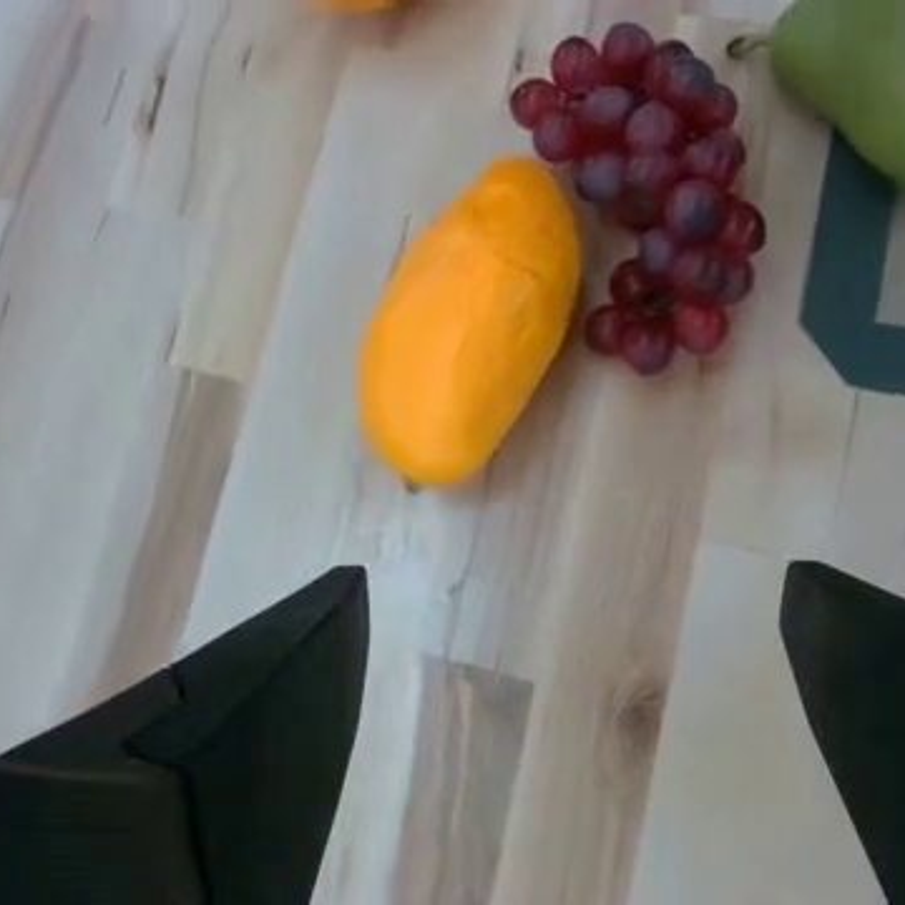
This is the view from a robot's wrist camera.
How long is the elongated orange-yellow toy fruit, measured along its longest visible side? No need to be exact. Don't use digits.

one hundred eleven millimetres

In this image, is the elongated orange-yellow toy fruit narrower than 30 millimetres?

nope

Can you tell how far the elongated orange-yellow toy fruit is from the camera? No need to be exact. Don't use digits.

two hundred fifty-eight millimetres

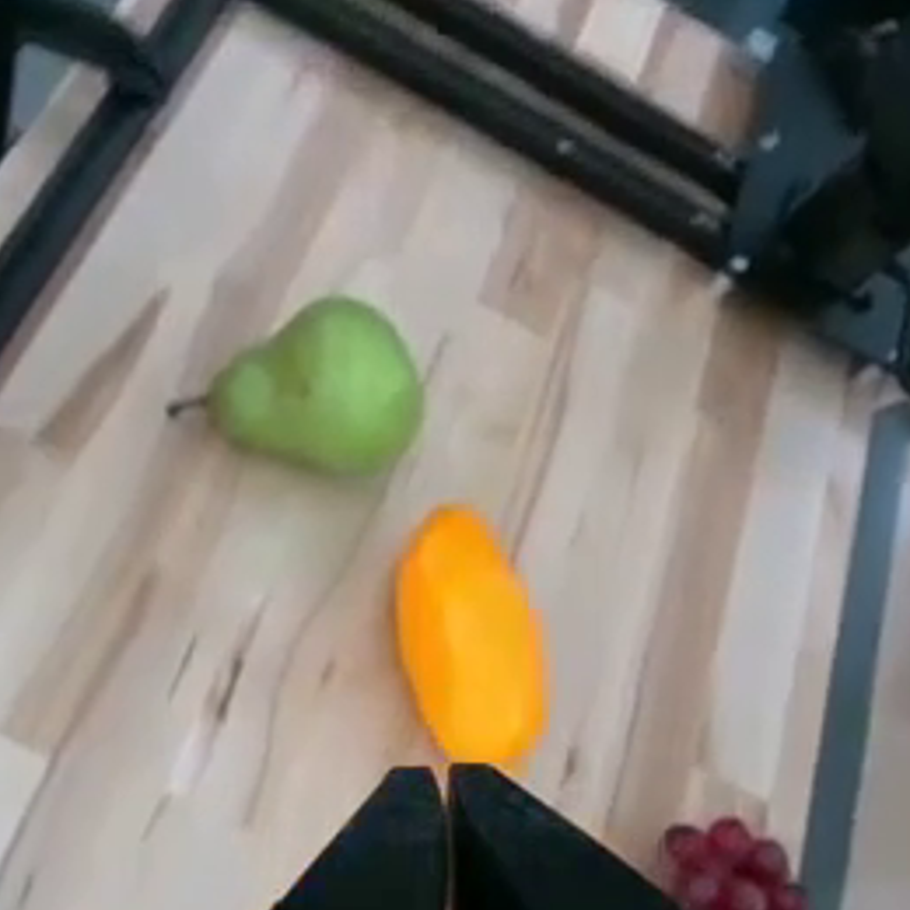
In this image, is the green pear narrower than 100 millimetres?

yep

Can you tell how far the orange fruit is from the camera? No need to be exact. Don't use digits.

four hundred sixty millimetres

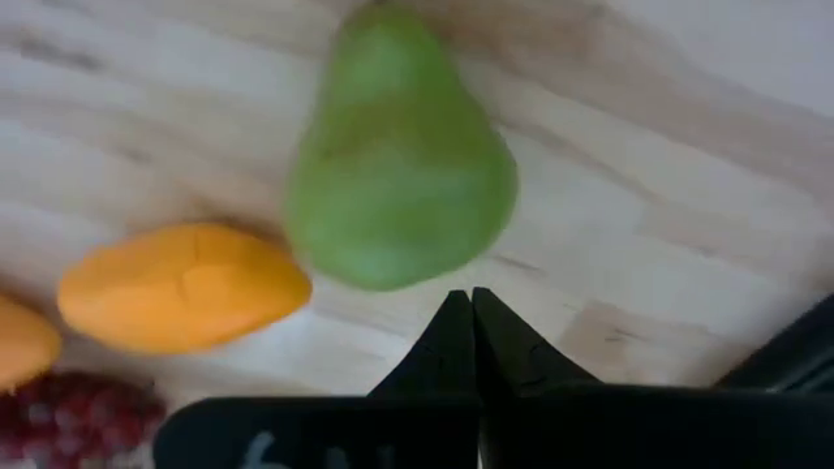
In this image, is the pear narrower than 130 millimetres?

yep

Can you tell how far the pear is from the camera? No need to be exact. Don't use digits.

one hundred twelve millimetres

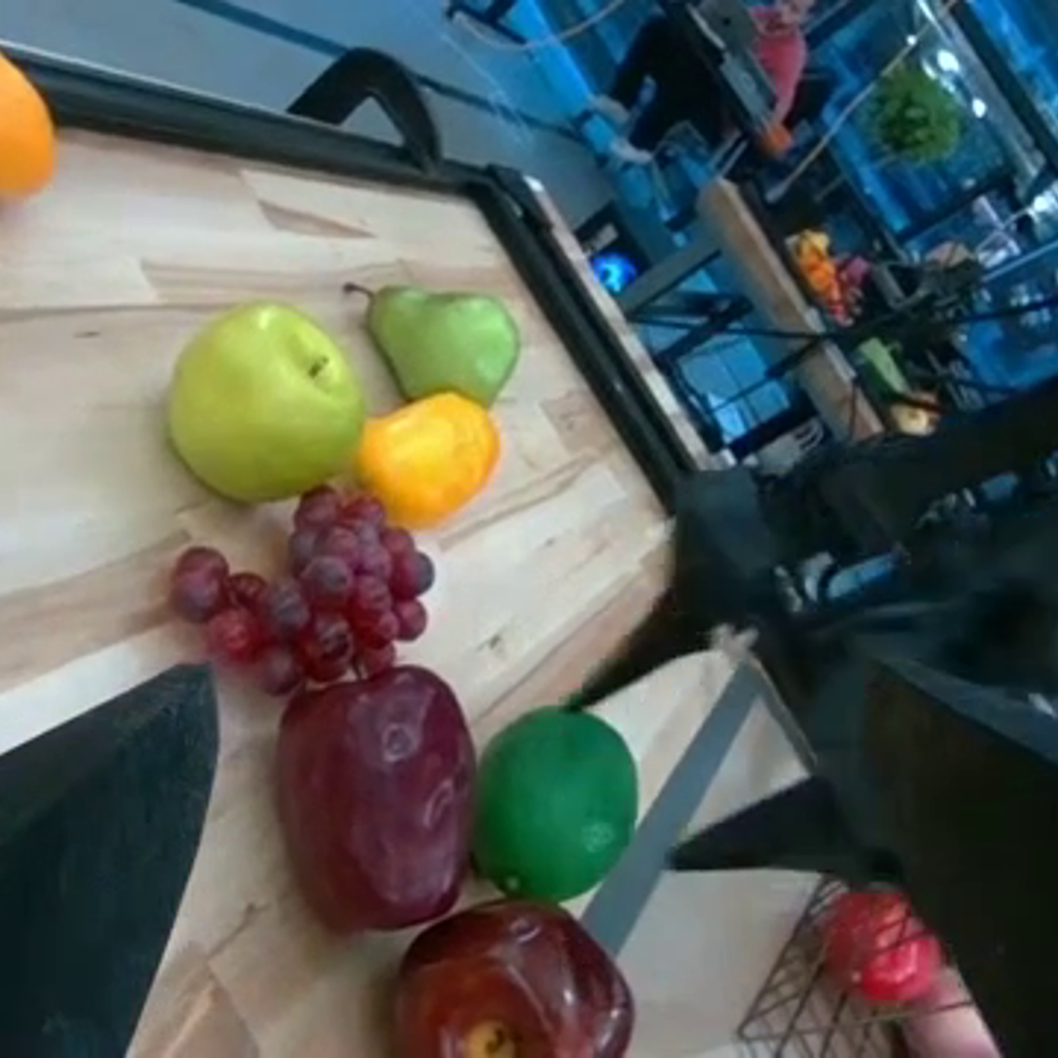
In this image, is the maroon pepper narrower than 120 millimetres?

yep

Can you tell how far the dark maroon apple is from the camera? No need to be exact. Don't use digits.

two hundred eighty-nine millimetres

